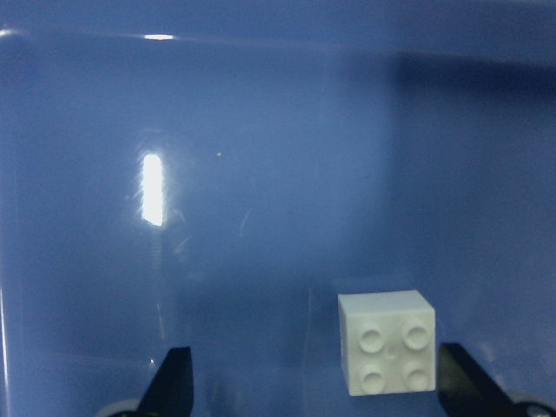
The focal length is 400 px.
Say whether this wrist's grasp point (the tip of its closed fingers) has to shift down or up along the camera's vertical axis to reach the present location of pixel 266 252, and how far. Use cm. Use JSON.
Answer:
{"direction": "up", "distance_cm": 4.1}

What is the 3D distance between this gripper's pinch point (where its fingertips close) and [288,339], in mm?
11

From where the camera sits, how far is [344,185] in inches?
6.12

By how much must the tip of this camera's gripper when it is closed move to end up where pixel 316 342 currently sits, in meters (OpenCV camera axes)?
(0.003, -0.003, 0.006)

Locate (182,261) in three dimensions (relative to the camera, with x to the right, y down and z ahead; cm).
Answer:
(-3.8, 2.0, 15.9)

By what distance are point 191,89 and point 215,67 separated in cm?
1.2

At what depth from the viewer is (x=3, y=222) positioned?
15.5cm

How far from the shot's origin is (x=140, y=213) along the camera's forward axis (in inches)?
6.13

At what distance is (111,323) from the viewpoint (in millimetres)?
163

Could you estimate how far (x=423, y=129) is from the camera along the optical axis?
152mm

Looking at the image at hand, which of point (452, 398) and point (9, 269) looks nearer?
point (452, 398)

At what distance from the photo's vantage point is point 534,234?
16.0 centimetres

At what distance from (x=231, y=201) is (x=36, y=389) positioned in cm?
11.4

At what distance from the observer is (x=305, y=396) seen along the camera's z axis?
0.558 ft

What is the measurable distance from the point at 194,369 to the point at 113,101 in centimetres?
11.1

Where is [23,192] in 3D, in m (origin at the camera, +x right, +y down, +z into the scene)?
(-0.098, -0.007, 0.153)

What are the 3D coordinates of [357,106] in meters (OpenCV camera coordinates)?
(0.029, -0.039, 0.151)

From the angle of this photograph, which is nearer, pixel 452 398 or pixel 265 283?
pixel 452 398

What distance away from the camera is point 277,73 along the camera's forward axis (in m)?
0.148

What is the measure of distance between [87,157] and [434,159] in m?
0.132

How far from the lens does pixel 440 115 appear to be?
5.97 inches

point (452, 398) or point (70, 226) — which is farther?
point (70, 226)

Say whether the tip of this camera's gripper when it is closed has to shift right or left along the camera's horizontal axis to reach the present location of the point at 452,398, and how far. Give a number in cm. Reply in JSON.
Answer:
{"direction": "right", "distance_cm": 4.5}

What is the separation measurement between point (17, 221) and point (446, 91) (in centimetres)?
17.0

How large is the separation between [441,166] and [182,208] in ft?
0.332
